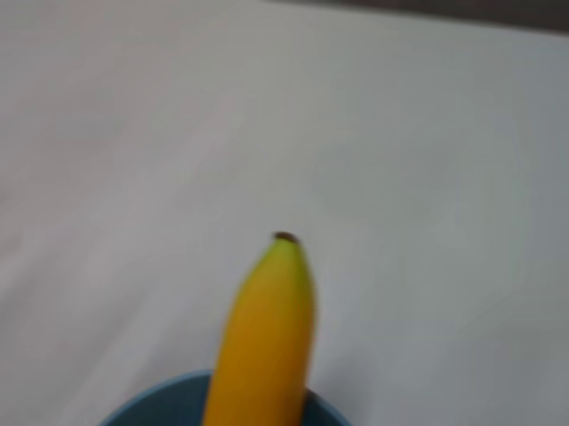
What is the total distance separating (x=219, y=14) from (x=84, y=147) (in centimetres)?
18.1

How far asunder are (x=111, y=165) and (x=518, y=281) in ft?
0.948

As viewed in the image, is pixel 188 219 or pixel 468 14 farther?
pixel 468 14

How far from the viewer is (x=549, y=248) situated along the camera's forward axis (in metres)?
0.312

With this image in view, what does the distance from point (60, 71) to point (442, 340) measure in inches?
14.95

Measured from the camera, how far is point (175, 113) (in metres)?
0.424

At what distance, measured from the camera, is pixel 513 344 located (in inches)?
11.18

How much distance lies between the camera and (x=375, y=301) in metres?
0.312

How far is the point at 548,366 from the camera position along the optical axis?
0.273m

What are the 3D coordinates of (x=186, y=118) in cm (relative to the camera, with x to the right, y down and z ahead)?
(-8.1, -7.5, 41.9)

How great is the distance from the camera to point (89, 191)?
15.44 inches

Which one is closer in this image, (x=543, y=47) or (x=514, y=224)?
(x=514, y=224)

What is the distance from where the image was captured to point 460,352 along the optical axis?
287 millimetres

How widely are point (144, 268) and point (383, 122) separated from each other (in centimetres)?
19.3

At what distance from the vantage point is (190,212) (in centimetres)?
37.0

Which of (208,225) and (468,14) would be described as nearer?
(208,225)

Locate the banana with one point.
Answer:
(267, 337)

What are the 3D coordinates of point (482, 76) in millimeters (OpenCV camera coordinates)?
(140, -101, 397)
